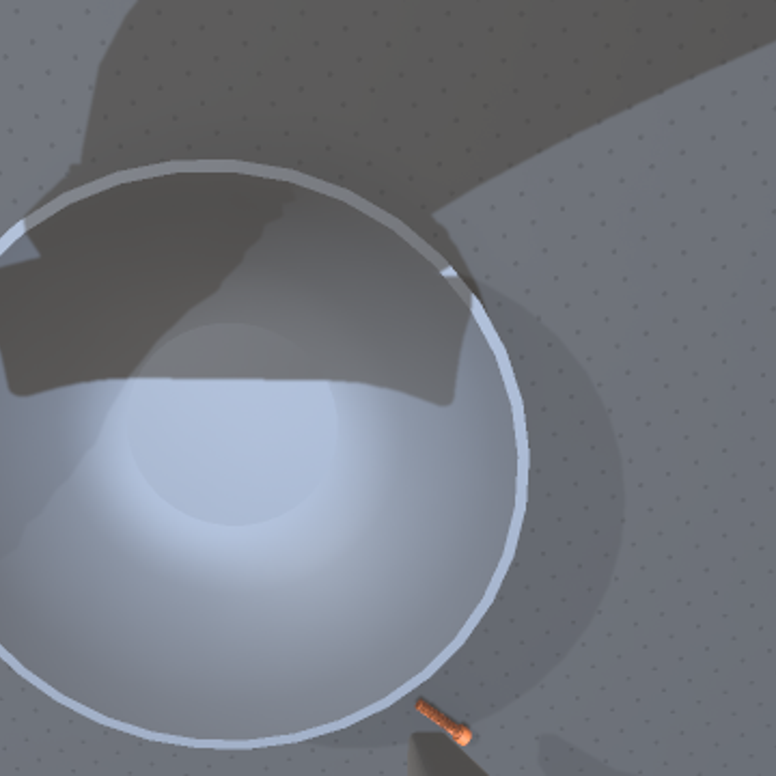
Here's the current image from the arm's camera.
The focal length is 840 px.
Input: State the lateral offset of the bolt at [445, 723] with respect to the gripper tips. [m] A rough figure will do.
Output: 0.07 m to the right
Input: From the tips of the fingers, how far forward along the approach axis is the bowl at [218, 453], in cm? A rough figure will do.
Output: 17 cm
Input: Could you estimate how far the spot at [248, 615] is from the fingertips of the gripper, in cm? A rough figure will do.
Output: 17 cm
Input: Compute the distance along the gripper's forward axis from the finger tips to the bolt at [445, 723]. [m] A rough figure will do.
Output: 0.17 m
